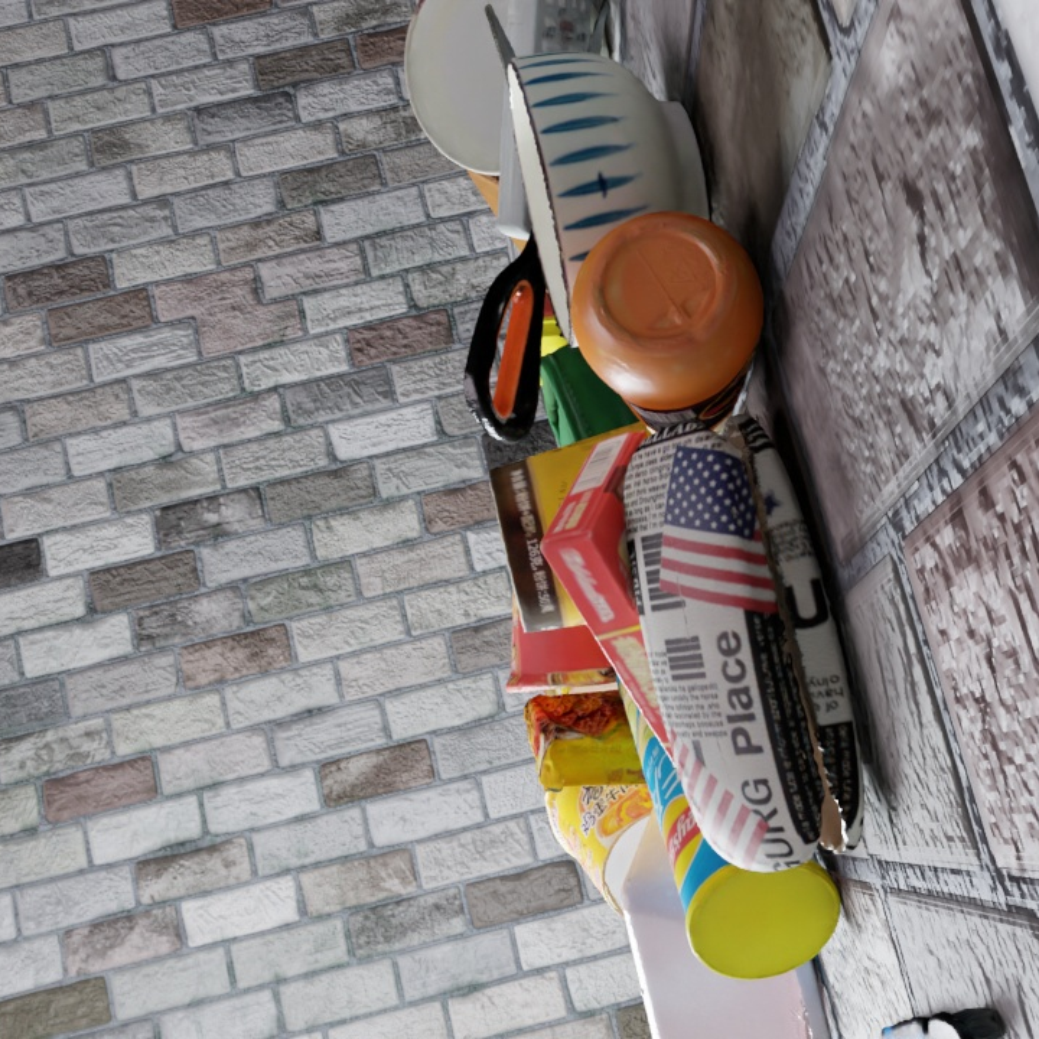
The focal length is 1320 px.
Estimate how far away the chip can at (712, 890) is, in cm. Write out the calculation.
Edges: (623, 706), (841, 904)
Physical size across the view: about 15.2 cm
Size in pixels = sqrt((841 - 623)^2 + (904 - 706)^2) = 294 px
Depth = focal length * physical size / size in pixels = 1320 * 15.2 / 294 = 68.2 cm
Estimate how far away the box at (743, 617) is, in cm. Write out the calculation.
Edges: (700, 420), (780, 871)
Physical size across the view: about 16.3 cm
Size in pixels = sqrt((780 - 700)^2 + (871 - 420)^2) = 458 px
Depth = focal length * physical size / size in pixels = 1320 * 16.3 / 458 = 47.0 cm
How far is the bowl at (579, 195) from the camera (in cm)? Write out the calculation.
Edges: (521, 57), (573, 342)
Physical size across the view: about 11.8 cm
Size in pixels = sqrt((573 - 521)^2 + (342 - 57)^2) = 290 px
Depth = focal length * physical size / size in pixels = 1320 * 11.8 / 290 = 53.7 cm
